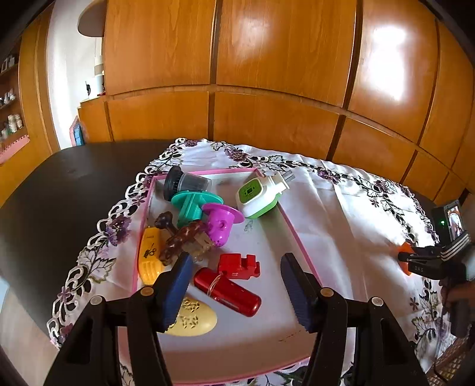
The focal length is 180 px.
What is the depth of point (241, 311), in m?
0.158
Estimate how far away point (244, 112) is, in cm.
46.7
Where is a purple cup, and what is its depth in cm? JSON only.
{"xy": [221, 223], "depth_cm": 21.9}
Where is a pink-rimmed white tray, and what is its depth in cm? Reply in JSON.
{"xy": [275, 247], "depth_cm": 23.7}
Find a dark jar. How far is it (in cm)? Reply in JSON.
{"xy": [184, 184], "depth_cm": 26.0}
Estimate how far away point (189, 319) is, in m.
0.136
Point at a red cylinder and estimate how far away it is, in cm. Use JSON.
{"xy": [229, 292], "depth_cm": 16.4}
